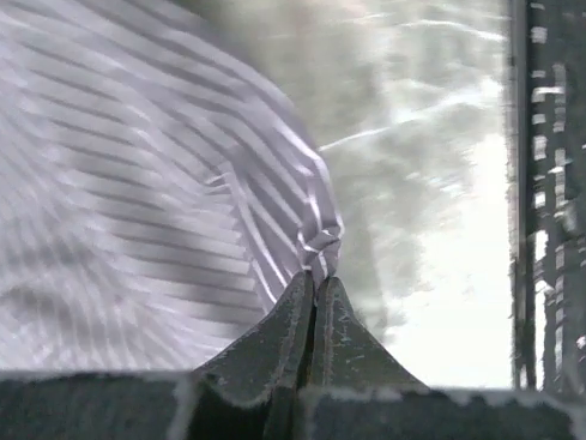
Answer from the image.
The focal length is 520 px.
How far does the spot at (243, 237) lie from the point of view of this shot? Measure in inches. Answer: I'd estimate 8.7 inches.
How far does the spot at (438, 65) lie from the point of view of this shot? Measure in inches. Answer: I'd estimate 7.8 inches.
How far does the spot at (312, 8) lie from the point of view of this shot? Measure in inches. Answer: I'd estimate 7.8 inches.
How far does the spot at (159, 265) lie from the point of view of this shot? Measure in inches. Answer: I'd estimate 8.9 inches.
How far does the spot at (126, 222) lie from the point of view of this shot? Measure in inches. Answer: I'd estimate 8.8 inches.
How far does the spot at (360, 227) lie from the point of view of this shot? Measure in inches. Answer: I'd estimate 8.4 inches.
